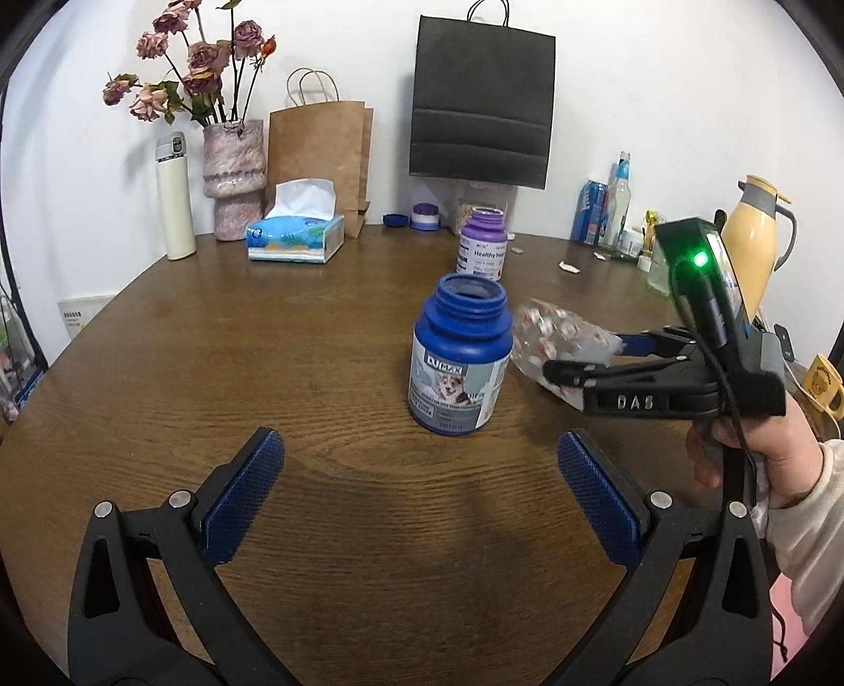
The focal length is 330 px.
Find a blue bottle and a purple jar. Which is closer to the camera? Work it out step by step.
Blue bottle: pixel (461, 332), depth ≈ 17.9 cm
Purple jar: pixel (481, 253), depth ≈ 40.1 cm
Comparison: 17.9 < 40.1
Closer to the camera: blue bottle
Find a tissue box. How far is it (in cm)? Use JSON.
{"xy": [277, 239], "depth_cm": 43.0}
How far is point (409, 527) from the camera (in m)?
0.159
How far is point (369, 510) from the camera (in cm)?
16.6
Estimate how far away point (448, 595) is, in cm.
12.5
